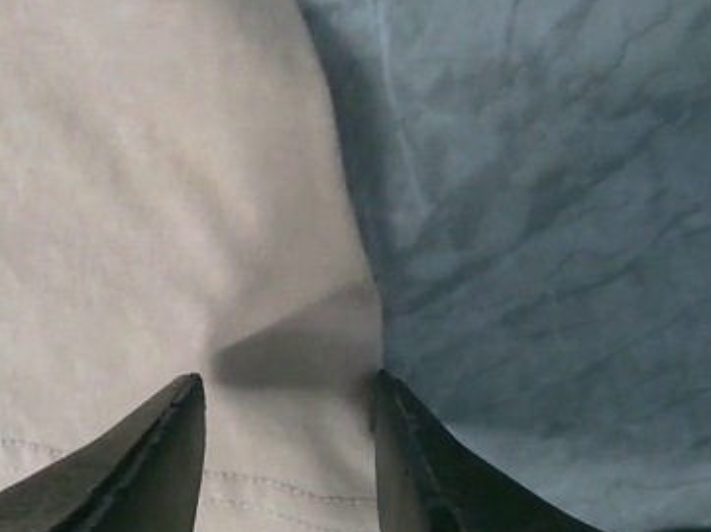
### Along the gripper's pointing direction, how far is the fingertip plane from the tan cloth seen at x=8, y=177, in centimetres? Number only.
3.5

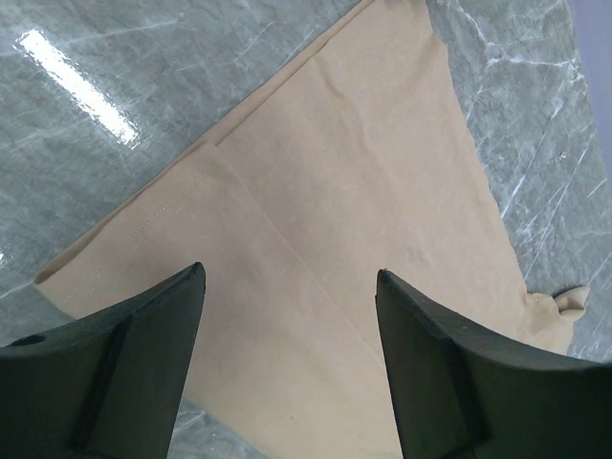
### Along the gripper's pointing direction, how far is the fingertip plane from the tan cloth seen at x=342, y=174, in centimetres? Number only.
13.6

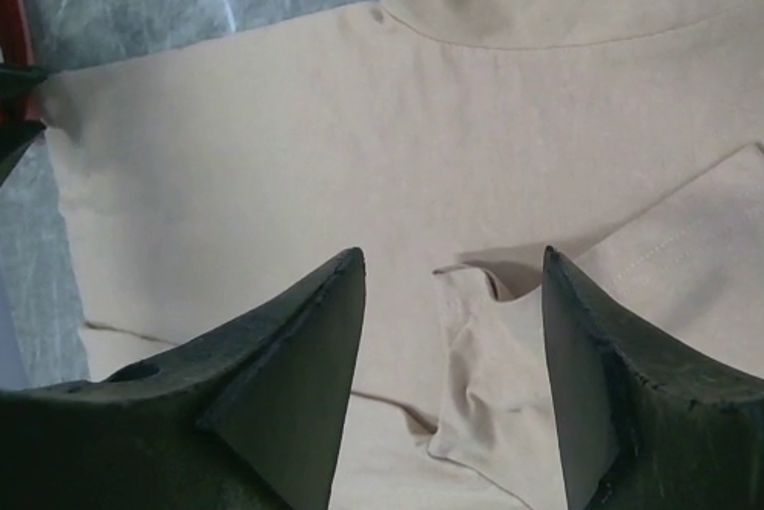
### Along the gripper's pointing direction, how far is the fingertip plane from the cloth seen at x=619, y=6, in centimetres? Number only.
11.8

